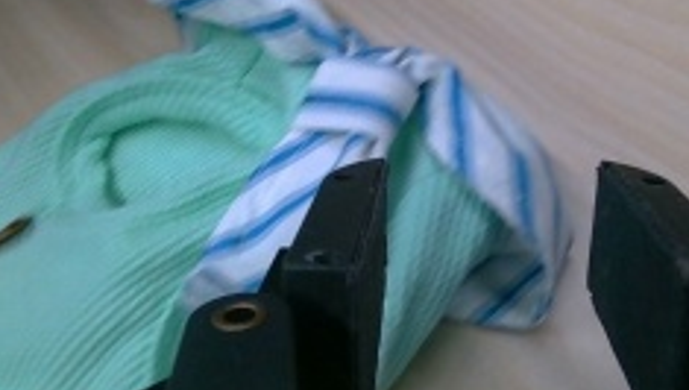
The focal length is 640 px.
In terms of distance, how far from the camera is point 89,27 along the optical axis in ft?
0.814

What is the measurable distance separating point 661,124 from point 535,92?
0.038 m

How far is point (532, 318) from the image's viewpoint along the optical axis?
0.154 meters

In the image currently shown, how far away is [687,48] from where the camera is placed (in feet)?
0.599

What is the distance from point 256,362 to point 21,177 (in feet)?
0.581

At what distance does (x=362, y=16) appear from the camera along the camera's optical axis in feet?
0.721

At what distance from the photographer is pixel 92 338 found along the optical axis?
17.1 cm

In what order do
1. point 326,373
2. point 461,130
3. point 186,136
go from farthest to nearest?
point 186,136, point 461,130, point 326,373

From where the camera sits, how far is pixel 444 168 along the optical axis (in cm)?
14.1

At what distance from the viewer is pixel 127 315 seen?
0.171 meters

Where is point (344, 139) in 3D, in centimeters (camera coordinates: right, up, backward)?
(0.0, 1.2, -14.1)

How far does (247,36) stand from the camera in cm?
19.8

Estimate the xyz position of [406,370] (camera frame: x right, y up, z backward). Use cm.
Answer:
(1.6, -4.3, -15.8)

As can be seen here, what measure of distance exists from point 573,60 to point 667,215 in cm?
12.6

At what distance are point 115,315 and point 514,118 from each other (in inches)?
4.75

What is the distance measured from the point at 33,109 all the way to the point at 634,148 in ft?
0.651

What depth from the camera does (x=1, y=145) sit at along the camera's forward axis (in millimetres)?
225

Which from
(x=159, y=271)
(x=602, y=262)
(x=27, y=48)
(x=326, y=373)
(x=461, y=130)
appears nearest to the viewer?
(x=326, y=373)

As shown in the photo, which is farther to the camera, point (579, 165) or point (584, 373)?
point (579, 165)

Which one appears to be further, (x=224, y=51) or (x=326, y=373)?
(x=224, y=51)

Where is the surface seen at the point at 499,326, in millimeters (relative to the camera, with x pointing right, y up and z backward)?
(39, -33, -157)

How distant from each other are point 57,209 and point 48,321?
0.038 m
